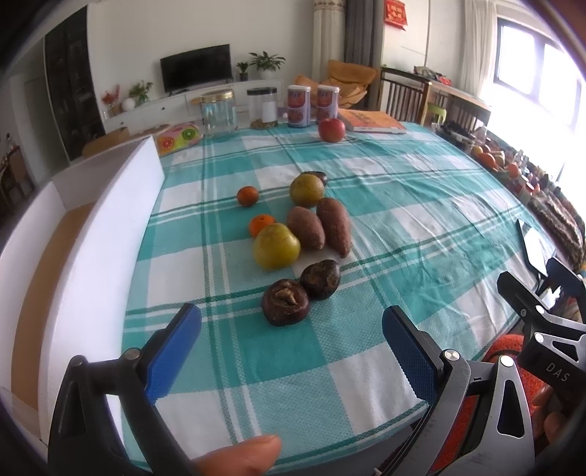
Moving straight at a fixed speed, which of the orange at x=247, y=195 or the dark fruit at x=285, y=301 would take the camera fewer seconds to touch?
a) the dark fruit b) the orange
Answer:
a)
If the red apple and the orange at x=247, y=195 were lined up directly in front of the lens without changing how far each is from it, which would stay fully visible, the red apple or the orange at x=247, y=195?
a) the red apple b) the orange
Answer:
b)
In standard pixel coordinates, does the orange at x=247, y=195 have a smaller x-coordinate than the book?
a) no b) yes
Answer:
b)
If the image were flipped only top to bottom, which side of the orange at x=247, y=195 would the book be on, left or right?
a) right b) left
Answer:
a)
